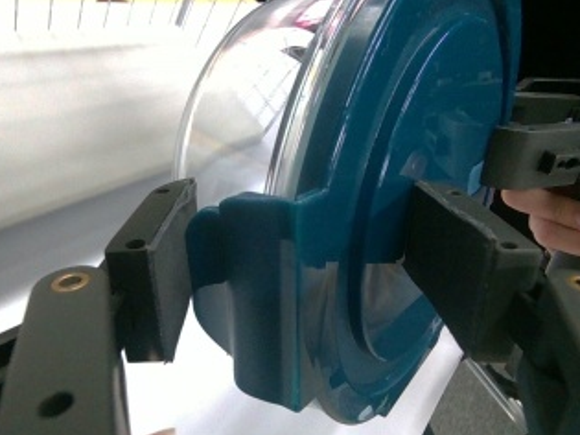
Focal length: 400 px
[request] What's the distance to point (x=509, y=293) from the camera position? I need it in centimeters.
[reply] Approx. 8.1 cm.
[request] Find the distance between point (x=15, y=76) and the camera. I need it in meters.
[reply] Approx. 0.287 m.
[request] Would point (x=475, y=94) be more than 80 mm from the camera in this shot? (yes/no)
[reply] Yes.
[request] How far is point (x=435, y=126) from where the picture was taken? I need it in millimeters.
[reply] Approx. 117 mm.
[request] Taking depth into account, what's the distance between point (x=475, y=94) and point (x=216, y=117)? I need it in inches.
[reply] Approx. 3.5 in.
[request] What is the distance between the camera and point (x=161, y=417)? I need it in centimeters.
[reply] Approx. 23.3 cm.
